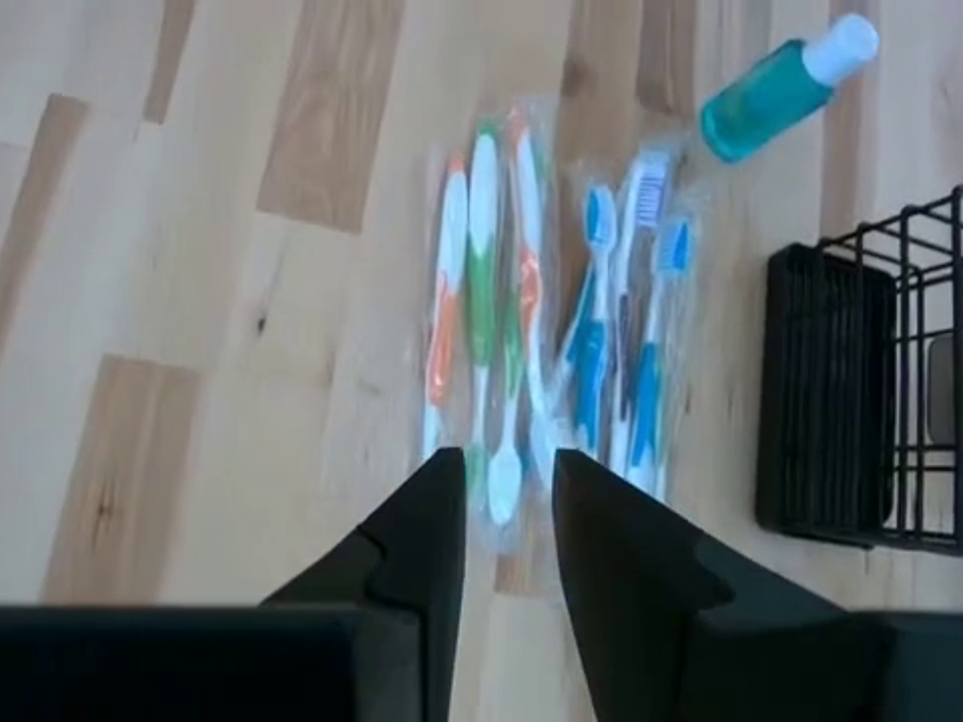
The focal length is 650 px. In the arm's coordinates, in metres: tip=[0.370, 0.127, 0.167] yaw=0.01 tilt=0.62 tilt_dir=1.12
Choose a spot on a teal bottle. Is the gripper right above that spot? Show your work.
Teal bottle: at (783, 89)
Spot straight below the gripper: (344, 480)
Offset right in the picture ≈ 0.198 m
Offset up in the picture ≈ 0.188 m
Picture right, in the arm's axes = (cos(yaw), sin(yaw)) = (cos(0.01), sin(0.01)) = (1.000, 0.010)
Picture up, in the arm's axes = (-sin(yaw), cos(yaw)) = (-0.010, 1.000)
Move = offset right × picture right + offset up × picture up = 0.198 × (1.000, 0.010) + 0.188 × (-0.010, 1.000) = (0.196, 0.190) m
New position = tip + move = (0.370, 0.127) + (0.196, 0.190) = (0.566, 0.317) m
Distance to move = √(0.196² + 0.190²) = 0.273 m
Lined up (within 0.02 m)? 0.273 ≥ 0.02, so no
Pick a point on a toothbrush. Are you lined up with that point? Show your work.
Toothbrush: at (484, 189)
Spot straight below the gripper: (344, 480)
Offset right in the picture ≈ 0.060 m
Offset up in the picture ≈ 0.136 m
Picture right, in the arm's axes = (cos(yaw), sin(yaw)) = (cos(0.01), sin(0.01)) = (1.000, 0.010)
Picture up, in the arm's axes = (-sin(yaw), cos(yaw)) = (-0.010, 1.000)
Move = offset right × picture right + offset up × picture up = 0.060 × (1.000, 0.010) + 0.136 × (-0.010, 1.000) = (0.059, 0.137) m
New position = tip + move = (0.370, 0.127) + (0.059, 0.137) = (0.429, 0.264) m
Distance to move = √(0.059² + 0.137²) = 0.149 m
Lined up (within 0.02 m)? 0.149 ≥ 0.02, so no
